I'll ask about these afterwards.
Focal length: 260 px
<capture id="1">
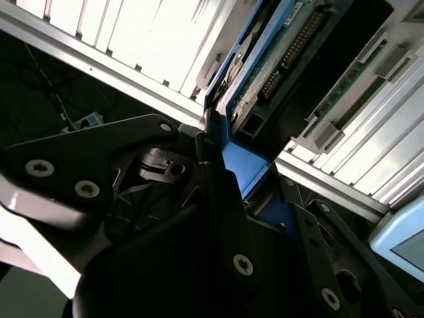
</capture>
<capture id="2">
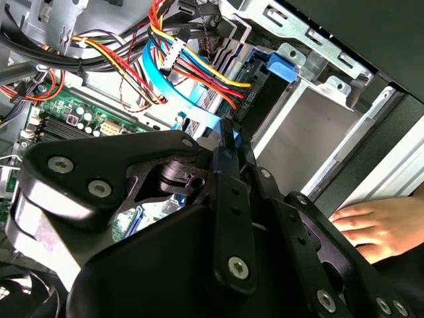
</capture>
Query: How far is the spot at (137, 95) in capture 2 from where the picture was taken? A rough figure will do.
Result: Around 30 cm
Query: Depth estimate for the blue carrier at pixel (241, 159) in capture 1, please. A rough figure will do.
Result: Around 13 cm
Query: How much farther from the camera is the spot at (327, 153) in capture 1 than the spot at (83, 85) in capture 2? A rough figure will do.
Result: 6 cm
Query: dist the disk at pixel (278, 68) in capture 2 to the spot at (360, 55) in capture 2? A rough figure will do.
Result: Around 4 cm
